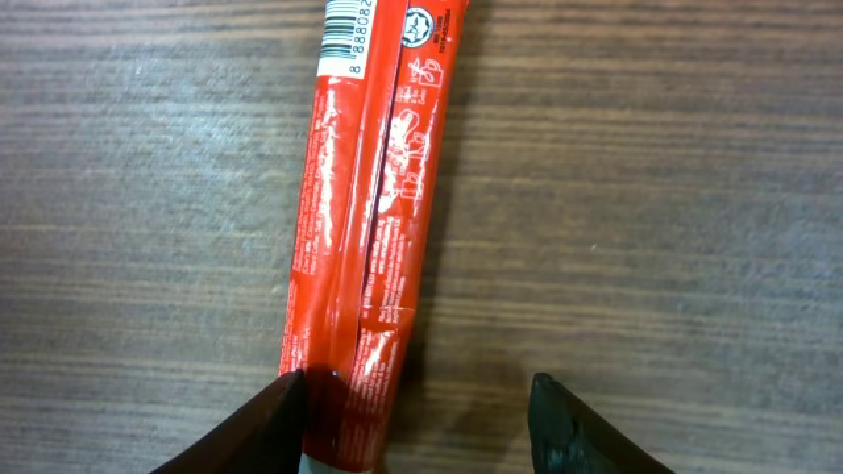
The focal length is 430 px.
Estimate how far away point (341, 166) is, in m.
0.087
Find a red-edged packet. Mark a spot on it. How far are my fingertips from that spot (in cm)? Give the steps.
Where the fingertips would meet: at (416, 392), depth ≈ 9.5 cm
Red-edged packet: at (390, 41), depth ≈ 8.5 cm
Forward = object depth − fingertip depth = 8.5 − 9.5 = -1.0 cm
Right of the fingertips ≈ -0.5 cm
Down from the fingertips ≈ -7.4 cm
Distance = √(forward² + right² + down²) = √((-1.0)² + (-0.5)² + (-7.4)²) = 7.5 cm
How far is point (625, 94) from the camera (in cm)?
9.4
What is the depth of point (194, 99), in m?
0.105
